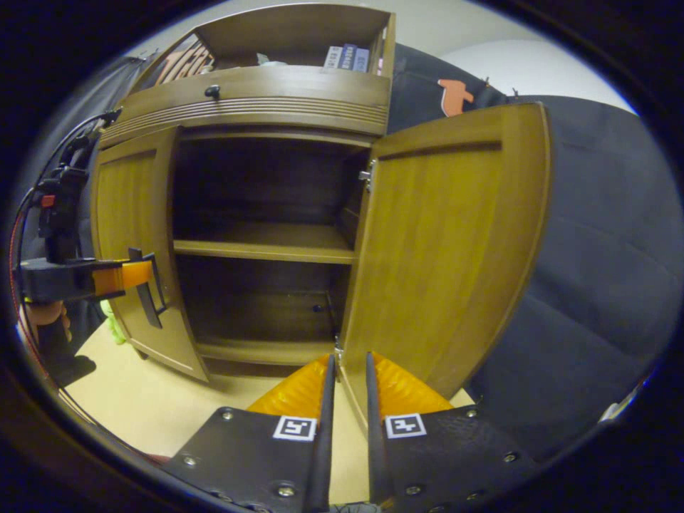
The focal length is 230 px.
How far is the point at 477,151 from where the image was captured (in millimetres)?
126

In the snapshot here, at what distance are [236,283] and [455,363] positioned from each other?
2.305 ft

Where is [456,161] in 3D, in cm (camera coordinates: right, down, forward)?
(8.9, -8.6, 14.9)

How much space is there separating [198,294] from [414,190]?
2.379 ft

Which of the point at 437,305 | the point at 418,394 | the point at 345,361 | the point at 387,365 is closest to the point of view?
the point at 418,394

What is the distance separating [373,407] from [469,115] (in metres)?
0.216

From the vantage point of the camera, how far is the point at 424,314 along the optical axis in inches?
7.86

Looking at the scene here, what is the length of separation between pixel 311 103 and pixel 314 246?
10.60 inches

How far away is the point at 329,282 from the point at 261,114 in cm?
62.1

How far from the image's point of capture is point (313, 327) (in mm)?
621

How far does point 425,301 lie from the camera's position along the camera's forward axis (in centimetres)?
20.0

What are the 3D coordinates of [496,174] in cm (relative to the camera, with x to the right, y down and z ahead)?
(10.1, -6.2, 11.6)

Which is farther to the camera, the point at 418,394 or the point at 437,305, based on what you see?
the point at 437,305

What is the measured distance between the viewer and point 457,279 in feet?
0.527

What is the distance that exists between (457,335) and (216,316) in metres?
0.626

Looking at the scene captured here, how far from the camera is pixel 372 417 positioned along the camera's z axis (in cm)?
6.8

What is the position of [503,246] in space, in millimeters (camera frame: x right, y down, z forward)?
(101, -8, 118)

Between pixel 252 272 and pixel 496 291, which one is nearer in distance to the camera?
pixel 496 291

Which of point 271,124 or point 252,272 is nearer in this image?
point 271,124

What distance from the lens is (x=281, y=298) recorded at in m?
0.725

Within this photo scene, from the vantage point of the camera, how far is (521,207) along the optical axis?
101 mm

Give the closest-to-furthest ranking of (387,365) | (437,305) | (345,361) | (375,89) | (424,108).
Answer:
(387,365) → (437,305) → (375,89) → (345,361) → (424,108)

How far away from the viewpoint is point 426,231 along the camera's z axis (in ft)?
0.647
